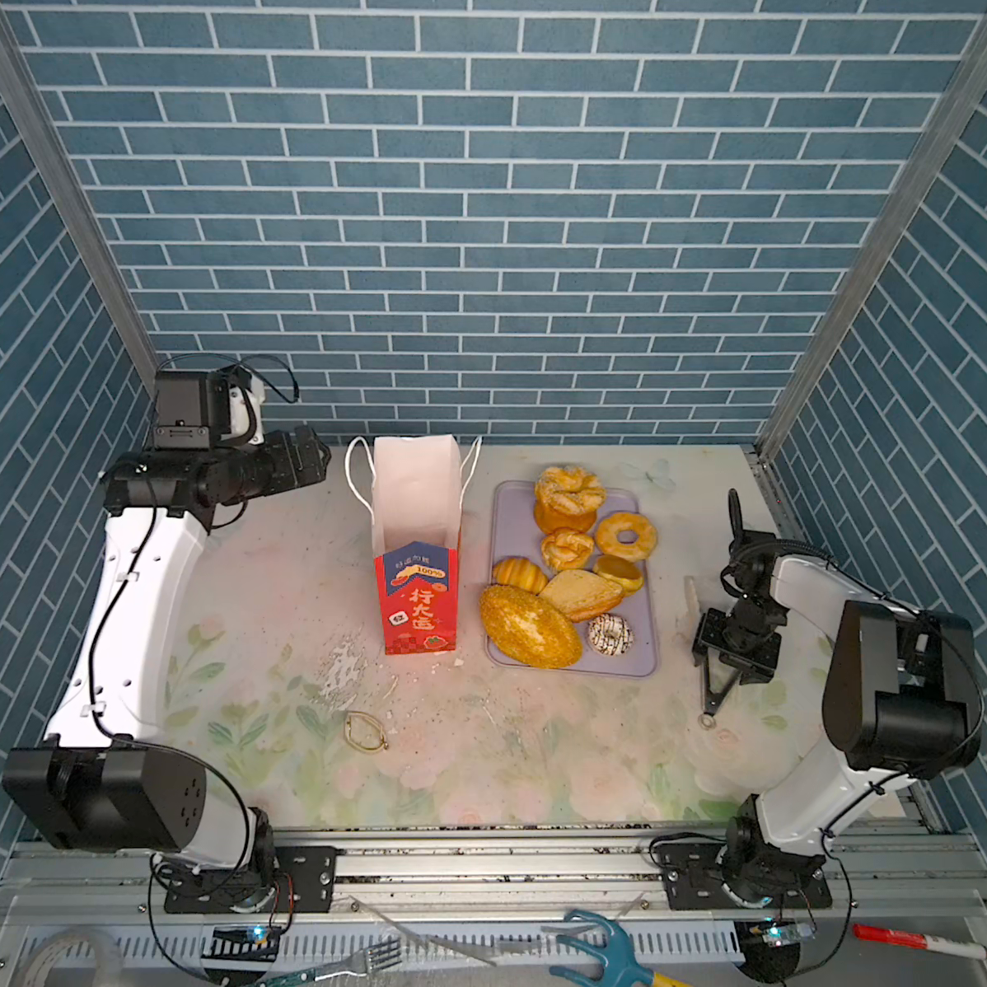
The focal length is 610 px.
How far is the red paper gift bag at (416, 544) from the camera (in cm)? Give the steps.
Edge pixels: (416, 431), (416, 657)
Actual span ≈ 34.8 cm
Span in pixels = 657 - 431 = 226 px
Depth = focal length × actual span / span in pixels = 610 × 34.8 / 226 = 93.9 cm
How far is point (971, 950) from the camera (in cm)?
69.9
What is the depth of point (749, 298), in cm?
102.5
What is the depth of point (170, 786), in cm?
43.5
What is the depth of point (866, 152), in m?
0.86
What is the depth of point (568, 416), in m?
1.23
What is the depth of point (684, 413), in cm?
122.7
